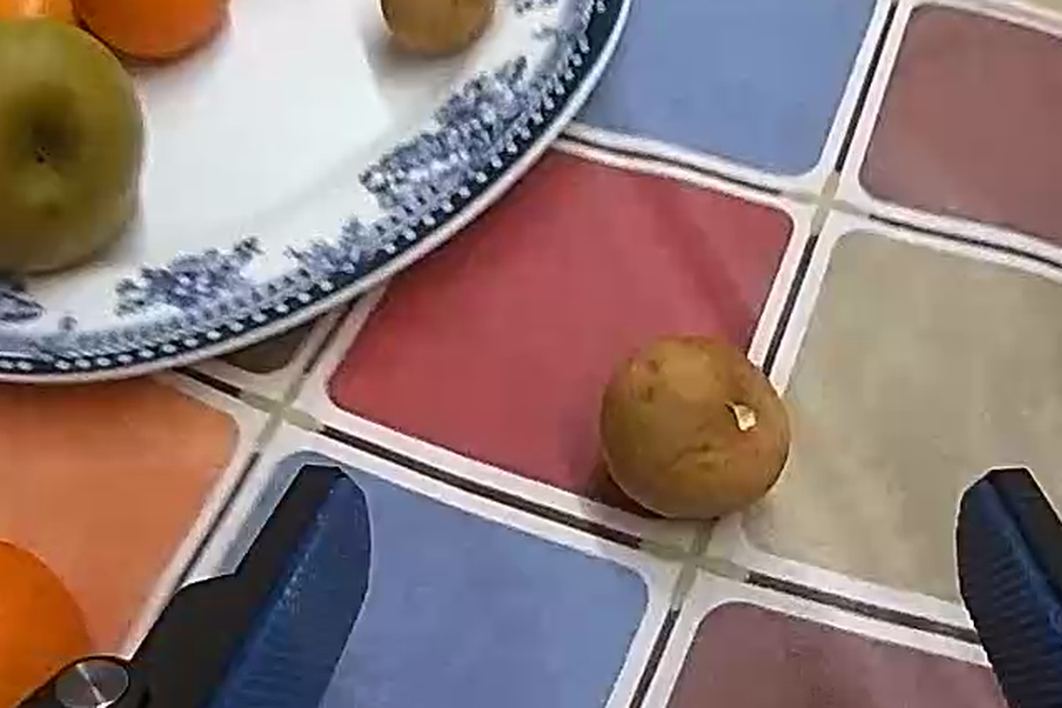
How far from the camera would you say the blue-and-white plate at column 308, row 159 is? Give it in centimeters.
The depth is 20.1 cm.
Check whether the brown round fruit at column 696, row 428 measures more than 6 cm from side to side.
No
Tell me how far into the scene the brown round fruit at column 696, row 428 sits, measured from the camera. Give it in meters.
It's 0.143 m away.
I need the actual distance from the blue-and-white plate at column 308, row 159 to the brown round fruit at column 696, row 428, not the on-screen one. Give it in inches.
Close to 4.1 in.
